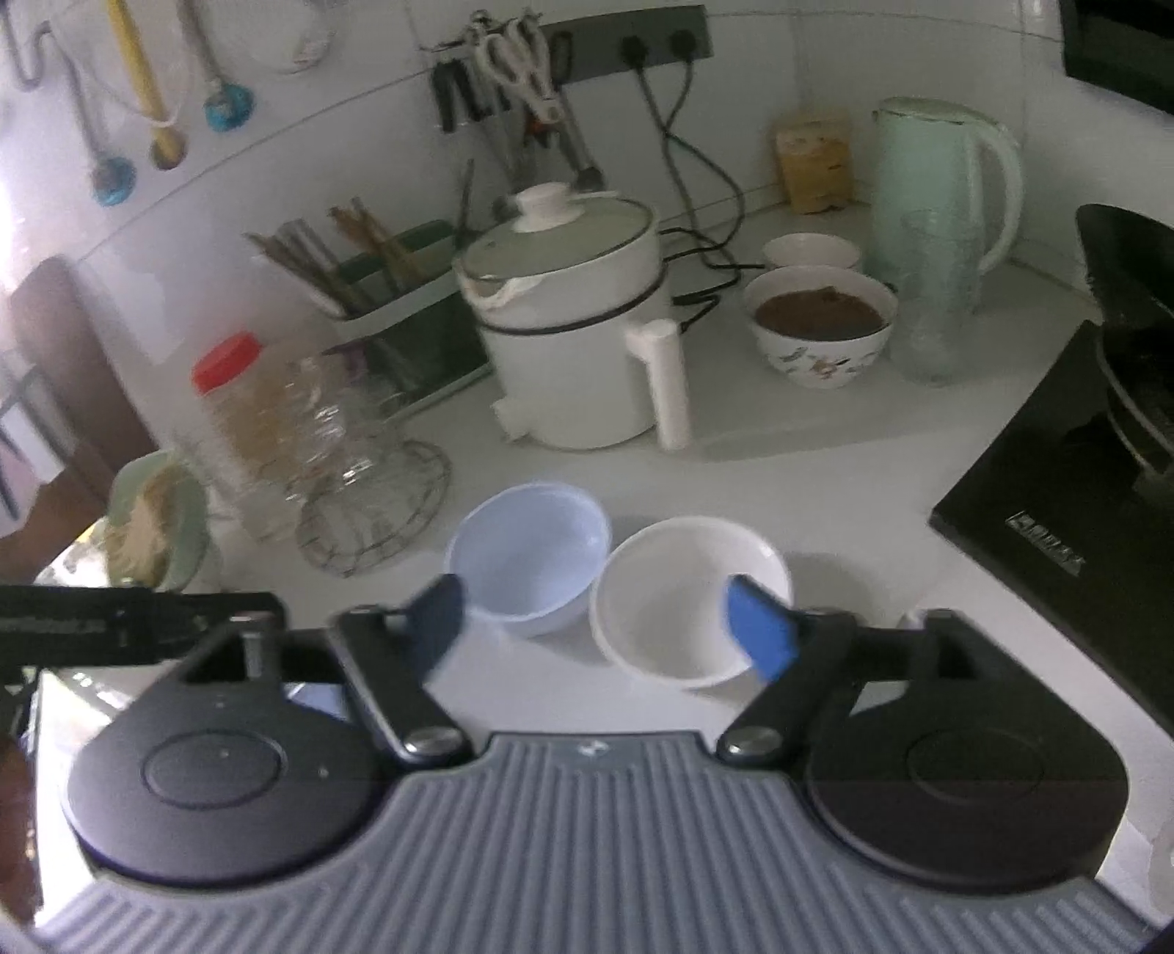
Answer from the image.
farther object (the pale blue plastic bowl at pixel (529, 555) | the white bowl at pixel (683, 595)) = pale blue plastic bowl
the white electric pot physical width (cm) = 16
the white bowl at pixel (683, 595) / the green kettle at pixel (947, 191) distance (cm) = 48
